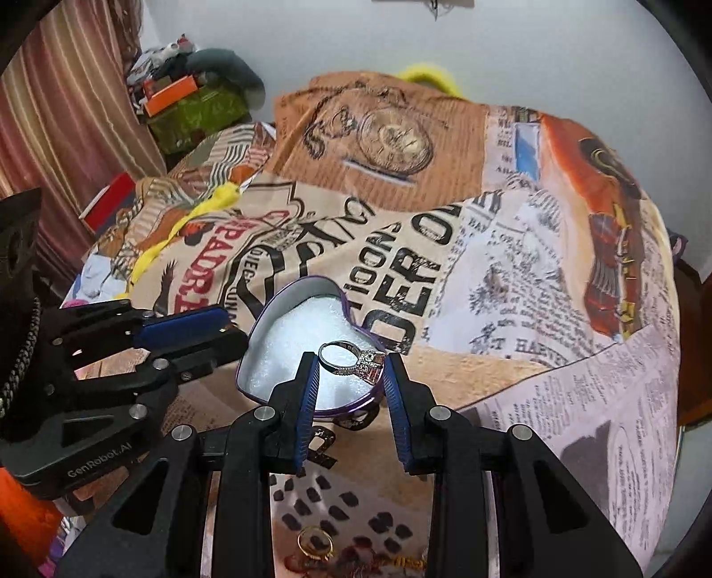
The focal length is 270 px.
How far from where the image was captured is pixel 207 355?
0.376 feet

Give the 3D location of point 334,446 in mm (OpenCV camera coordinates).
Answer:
(-8, 96, 154)

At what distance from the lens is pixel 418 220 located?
0.799ft

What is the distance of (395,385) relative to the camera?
9.9cm

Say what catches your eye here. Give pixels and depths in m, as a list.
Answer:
- bedspread (512,276): 0.203 m

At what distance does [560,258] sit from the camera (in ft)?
0.729

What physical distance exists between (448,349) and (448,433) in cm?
12.3

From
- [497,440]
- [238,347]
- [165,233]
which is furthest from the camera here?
[165,233]

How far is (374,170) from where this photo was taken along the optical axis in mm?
383

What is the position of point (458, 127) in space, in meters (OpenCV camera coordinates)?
(0.213, -0.318, 0.424)

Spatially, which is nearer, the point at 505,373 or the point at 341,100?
the point at 505,373

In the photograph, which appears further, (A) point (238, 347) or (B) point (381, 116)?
(B) point (381, 116)

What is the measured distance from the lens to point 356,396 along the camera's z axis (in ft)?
0.510

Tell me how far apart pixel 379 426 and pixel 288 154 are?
0.409 meters

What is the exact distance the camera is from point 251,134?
767 millimetres

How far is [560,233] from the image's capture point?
0.763 feet

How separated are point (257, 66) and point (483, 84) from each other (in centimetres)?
114.9

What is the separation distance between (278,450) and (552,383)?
0.539ft
